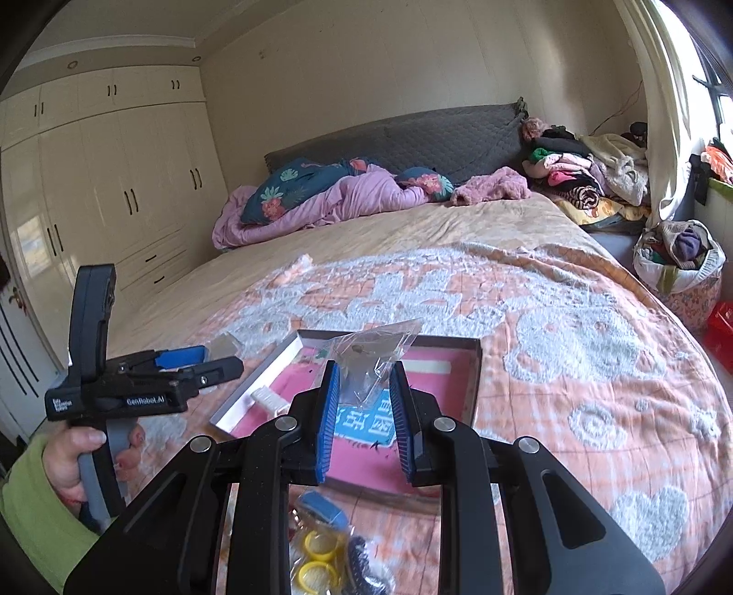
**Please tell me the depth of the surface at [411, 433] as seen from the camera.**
7.5 cm

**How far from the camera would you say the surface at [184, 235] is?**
219.3 cm

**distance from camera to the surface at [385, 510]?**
20.9 cm

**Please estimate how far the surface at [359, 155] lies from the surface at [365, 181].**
64.0 cm

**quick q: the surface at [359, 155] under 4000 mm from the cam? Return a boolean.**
true

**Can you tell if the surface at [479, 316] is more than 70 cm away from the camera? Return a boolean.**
false

